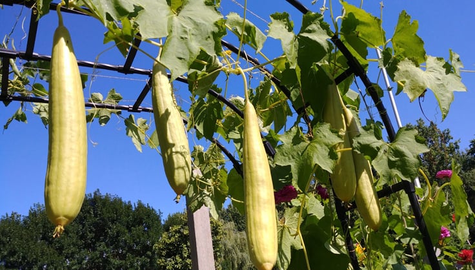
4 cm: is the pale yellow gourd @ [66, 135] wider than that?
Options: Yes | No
Yes
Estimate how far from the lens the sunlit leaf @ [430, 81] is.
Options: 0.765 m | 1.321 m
1.321 m
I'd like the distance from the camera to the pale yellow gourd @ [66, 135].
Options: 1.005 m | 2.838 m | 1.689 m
1.005 m
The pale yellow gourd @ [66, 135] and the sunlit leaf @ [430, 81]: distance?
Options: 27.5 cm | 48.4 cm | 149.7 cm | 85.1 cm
85.1 cm
